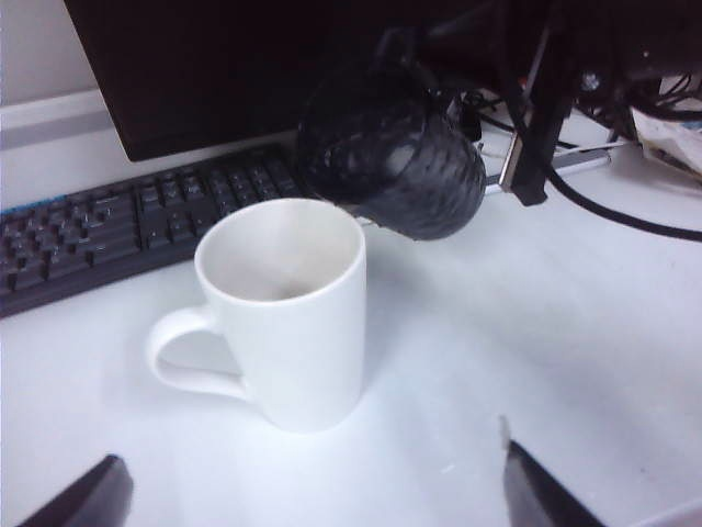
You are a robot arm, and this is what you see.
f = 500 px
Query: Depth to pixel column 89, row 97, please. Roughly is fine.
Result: Around 45 centimeters.
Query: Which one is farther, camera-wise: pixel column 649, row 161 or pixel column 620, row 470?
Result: Pixel column 649, row 161.
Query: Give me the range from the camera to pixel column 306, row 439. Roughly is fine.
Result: Around 30 centimeters.
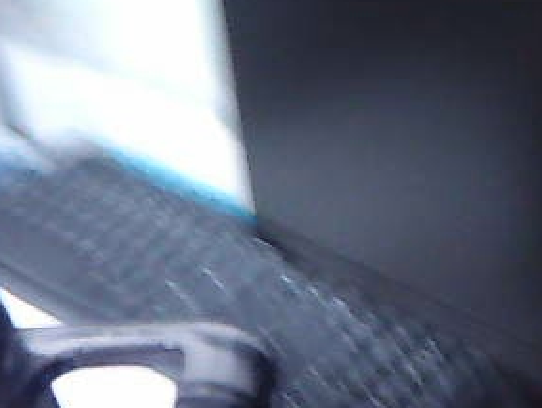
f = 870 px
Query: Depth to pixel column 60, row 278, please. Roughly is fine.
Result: Around 55 centimeters.
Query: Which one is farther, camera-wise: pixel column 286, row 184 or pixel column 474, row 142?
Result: Pixel column 286, row 184.
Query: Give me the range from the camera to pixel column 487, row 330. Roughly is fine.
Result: Around 34 centimeters.
